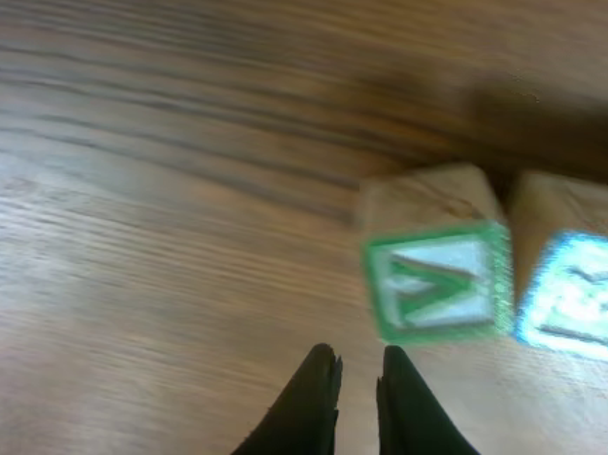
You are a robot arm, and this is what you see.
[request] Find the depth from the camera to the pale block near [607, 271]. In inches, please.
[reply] I'd say 4 in.
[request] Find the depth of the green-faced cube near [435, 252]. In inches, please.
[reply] I'd say 4 in.
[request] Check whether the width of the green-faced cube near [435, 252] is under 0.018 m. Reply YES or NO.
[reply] NO
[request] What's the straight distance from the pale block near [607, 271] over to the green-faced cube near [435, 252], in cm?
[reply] Somewhere around 3 cm.
